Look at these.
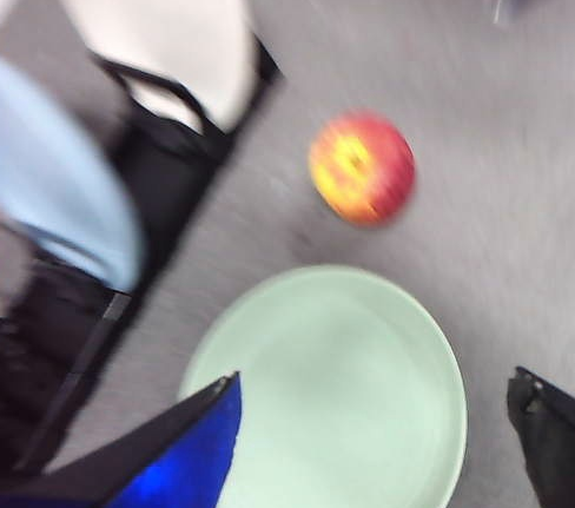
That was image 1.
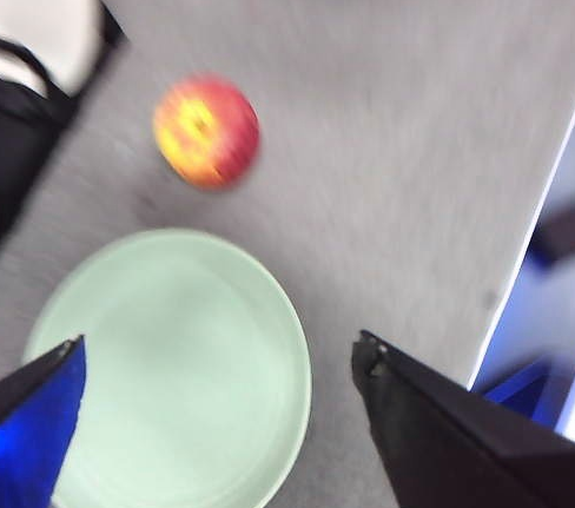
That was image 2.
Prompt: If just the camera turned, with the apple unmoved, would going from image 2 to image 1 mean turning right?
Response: no

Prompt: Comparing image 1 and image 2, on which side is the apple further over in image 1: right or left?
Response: right

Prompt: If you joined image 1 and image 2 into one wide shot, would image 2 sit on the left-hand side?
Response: no

